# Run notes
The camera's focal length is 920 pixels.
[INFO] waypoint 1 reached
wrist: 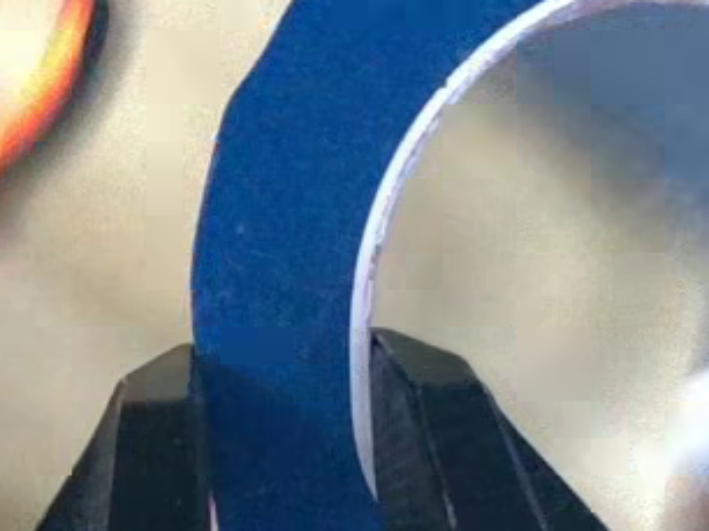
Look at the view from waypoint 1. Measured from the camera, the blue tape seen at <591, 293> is 30.3 cm away.
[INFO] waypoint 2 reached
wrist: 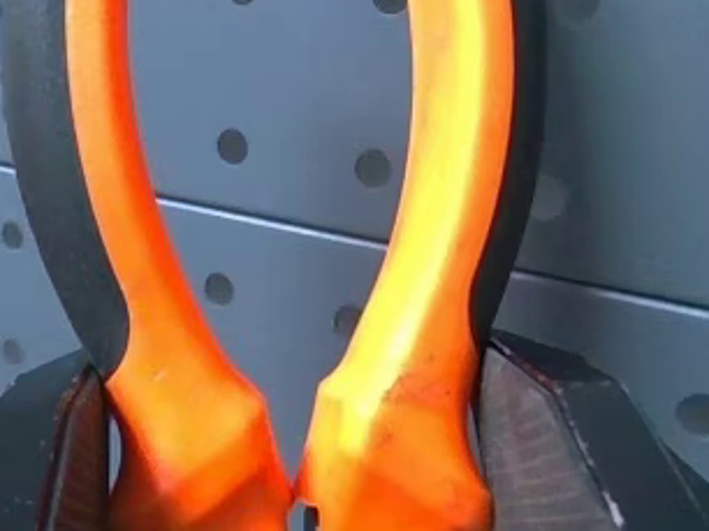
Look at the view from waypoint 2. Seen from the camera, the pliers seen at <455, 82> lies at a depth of 8.8 cm.
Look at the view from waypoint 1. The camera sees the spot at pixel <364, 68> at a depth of 10.5 cm.
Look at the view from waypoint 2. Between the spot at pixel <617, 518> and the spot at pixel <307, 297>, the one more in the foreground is the spot at pixel <617, 518>.
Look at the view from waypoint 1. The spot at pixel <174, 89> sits 24.0 cm from the camera.
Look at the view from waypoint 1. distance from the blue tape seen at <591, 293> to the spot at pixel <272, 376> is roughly 22.0 cm
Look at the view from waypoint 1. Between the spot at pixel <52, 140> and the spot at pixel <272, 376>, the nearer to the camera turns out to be the spot at pixel <272, 376>.
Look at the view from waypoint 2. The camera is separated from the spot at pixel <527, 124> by 8.9 cm.
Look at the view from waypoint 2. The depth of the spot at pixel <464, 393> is 9.0 cm.
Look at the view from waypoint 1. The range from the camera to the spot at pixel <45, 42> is 22.2 cm.
